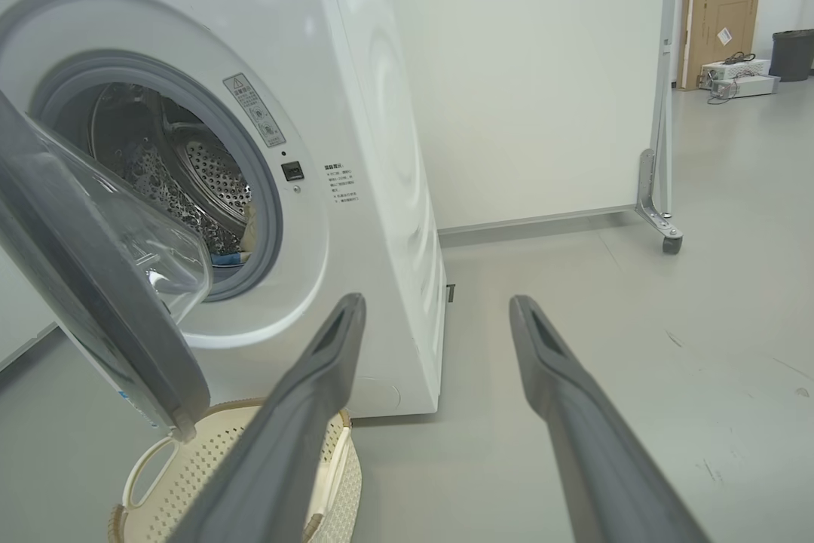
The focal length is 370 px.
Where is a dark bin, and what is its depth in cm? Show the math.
Position in the image: (796, 53)
Edges: (793, 80), (798, 30)
Size in pixels = sqrt((798 - 793)^2 + (80 - 30)^2) = 50 px
Actual size ≈ 27.5 cm
Depth = focal length * actual size / size in pixels = 370 * 27.5 / 50 = 203.5 cm
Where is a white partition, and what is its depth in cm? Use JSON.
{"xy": [543, 106], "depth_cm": 87.4}
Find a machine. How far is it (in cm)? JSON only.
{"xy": [385, 189], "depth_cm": 44.3}
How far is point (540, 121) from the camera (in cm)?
89.4
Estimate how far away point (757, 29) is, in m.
2.246
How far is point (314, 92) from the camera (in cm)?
35.4
